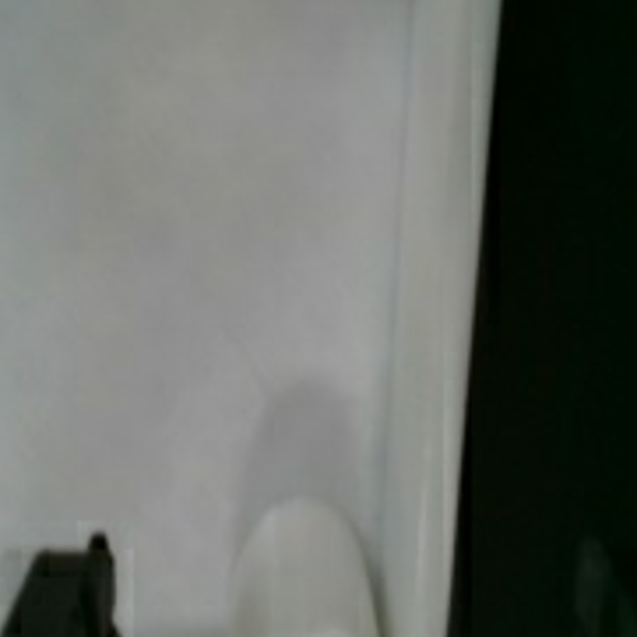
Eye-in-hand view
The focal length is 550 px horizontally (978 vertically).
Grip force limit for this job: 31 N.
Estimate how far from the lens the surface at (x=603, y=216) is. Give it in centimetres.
The camera sees the surface at (x=603, y=216) at a depth of 12.7cm.
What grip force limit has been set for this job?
The grip force limit is 31 N.
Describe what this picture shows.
It is a blurry close-up of a plain pale surface bordered by a light strip, with a rounded whitish object at the bottom, a dark shape in the lower left corner and a nearly black area on the right.
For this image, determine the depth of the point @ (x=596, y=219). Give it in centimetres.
The point @ (x=596, y=219) appears at a camera distance of 12.7cm.
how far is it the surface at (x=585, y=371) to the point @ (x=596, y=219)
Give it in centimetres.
The point @ (x=596, y=219) lies at a distance from the surface at (x=585, y=371) of about 2.1cm.
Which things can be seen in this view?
A pale flat surface with a raised edge strip, a rounded whitish object, a dark piece in the lower left corner and a very dark area on the right.
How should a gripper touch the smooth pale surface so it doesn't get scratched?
Gently, without scraping it.
